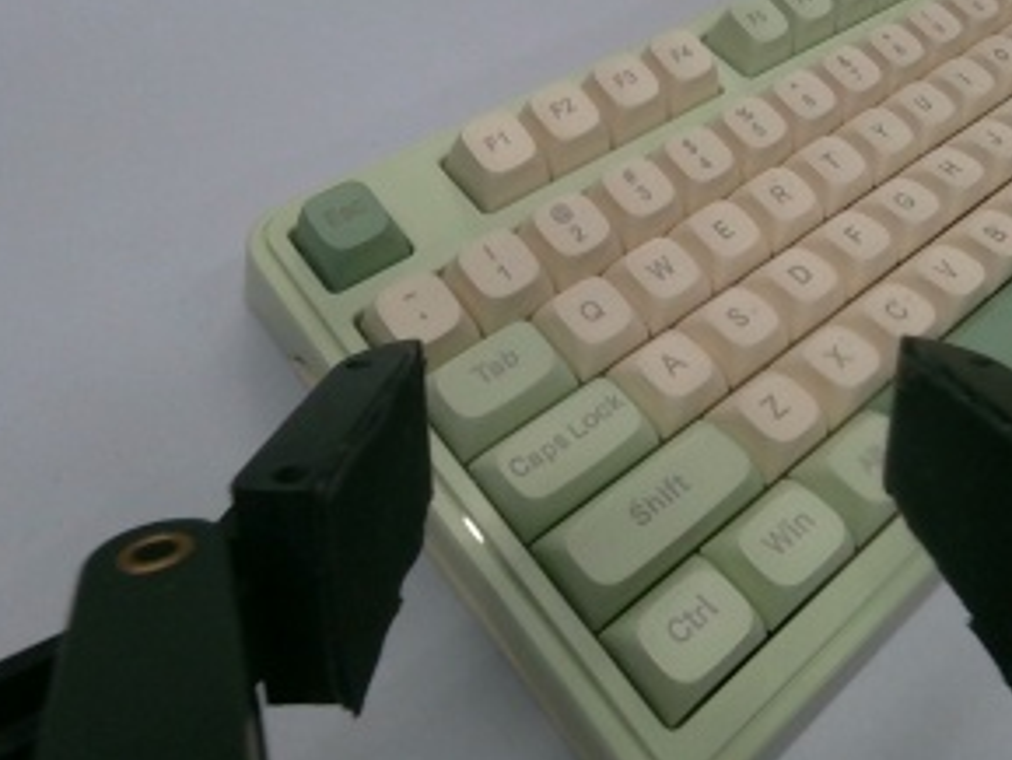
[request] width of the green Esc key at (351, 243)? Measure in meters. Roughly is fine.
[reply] 0.02 m
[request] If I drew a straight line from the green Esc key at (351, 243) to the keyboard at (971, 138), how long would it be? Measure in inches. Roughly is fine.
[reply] 6 in
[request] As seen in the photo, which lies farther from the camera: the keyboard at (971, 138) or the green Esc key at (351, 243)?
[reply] the keyboard
